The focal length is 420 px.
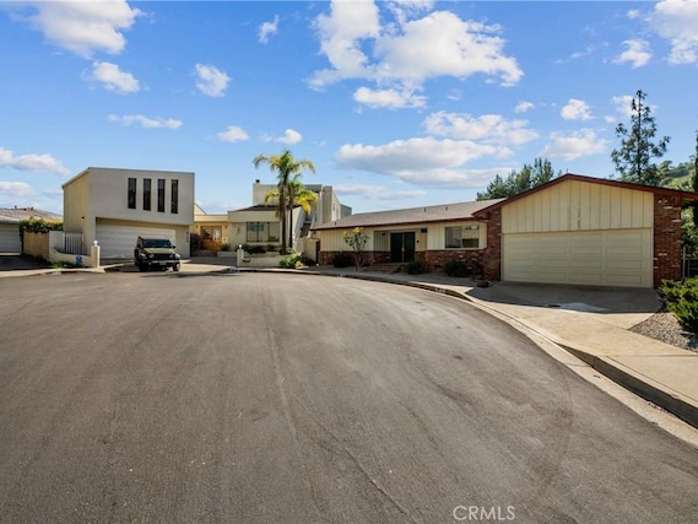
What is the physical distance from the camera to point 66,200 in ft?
111

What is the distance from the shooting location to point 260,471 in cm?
317

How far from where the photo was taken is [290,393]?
4.68 m

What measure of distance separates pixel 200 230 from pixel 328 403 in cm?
4199

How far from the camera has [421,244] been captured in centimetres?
2407

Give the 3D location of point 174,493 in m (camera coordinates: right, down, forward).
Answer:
(-1.20, 1.60, 2.90)

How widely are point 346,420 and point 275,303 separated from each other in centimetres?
688

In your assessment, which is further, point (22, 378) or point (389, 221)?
point (389, 221)

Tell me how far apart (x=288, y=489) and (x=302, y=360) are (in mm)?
2922

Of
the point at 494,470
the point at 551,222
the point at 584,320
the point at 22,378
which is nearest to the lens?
the point at 494,470

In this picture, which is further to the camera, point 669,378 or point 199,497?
point 669,378

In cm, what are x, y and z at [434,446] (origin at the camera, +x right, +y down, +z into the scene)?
(75, 160, 364)

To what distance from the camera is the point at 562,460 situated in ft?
11.4

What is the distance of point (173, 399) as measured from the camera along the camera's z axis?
4.46 metres

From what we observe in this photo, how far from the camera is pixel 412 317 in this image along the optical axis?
929 centimetres

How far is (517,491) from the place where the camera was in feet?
9.90

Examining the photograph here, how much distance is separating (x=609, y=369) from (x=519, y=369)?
1.28m

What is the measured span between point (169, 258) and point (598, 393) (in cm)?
2378

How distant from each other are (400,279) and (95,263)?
1919 cm

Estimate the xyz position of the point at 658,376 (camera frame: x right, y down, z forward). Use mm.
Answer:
(4022, 1484, 5430)

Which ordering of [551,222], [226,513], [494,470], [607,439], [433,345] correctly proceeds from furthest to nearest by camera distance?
[551,222] > [433,345] > [607,439] > [494,470] > [226,513]

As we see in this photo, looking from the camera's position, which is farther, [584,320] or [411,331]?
[584,320]

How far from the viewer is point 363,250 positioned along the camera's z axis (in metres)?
26.0
